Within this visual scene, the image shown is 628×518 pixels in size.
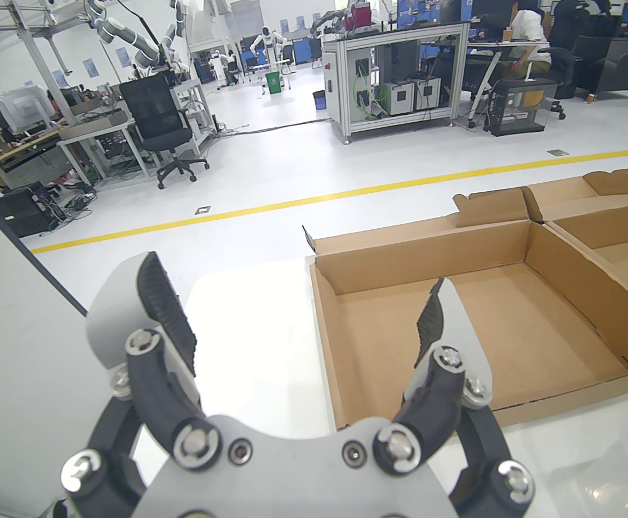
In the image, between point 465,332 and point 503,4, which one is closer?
point 465,332

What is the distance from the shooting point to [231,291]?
1.472 ft

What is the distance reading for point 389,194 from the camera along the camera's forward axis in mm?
2084

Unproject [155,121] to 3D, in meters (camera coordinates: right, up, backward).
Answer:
(-1.735, 1.510, -2.799)

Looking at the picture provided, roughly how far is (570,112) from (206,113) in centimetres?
470.8

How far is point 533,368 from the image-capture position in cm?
28.5

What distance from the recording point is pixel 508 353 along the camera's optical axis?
0.302 meters

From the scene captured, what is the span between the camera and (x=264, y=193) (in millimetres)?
2412

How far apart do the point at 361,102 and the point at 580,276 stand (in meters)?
3.148

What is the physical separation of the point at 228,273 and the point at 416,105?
326.6 cm

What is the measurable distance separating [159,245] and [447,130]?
119.96 inches

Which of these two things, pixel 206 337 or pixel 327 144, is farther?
pixel 327 144

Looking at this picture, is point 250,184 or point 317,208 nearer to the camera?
point 317,208

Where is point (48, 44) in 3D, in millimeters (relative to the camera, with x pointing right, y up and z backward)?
(-3631, 2968, -3137)

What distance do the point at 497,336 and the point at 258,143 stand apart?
3.715 metres

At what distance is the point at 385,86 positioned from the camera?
2943 millimetres

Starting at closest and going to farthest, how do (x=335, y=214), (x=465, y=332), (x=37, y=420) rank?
(x=465, y=332), (x=37, y=420), (x=335, y=214)

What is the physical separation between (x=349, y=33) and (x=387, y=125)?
38.09 inches

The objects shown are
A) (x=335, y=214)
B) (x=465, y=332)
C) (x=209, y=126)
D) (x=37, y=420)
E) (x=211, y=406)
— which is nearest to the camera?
(x=465, y=332)

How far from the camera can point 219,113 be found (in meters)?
4.698

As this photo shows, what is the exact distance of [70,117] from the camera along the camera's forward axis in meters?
3.151

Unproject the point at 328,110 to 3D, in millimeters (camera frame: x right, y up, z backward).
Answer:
(183, 1833, -3323)

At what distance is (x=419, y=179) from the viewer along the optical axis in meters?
2.212
